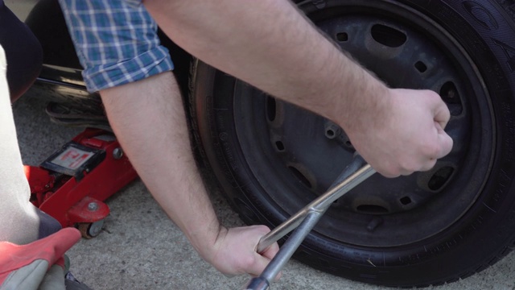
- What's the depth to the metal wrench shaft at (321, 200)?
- 137.7 cm.
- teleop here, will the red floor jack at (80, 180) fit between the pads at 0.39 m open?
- Yes.
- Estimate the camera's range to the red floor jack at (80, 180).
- 172.5 cm.
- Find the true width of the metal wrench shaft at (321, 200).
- 1.8 cm.
